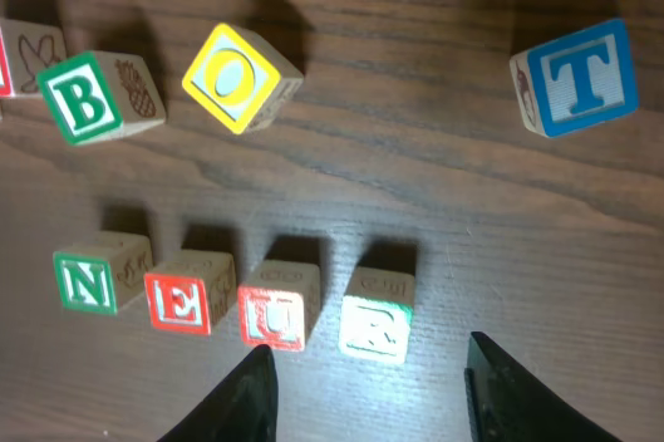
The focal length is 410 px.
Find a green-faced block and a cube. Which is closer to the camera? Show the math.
Green-faced block: pixel (379, 294), depth ≈ 17.5 cm
Cube: pixel (574, 73), depth ≈ 13.2 cm
Compare the depths: 13.2 < 17.5
Closer: cube
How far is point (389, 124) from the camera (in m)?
0.176
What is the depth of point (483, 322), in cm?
19.8
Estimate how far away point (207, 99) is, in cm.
15.4
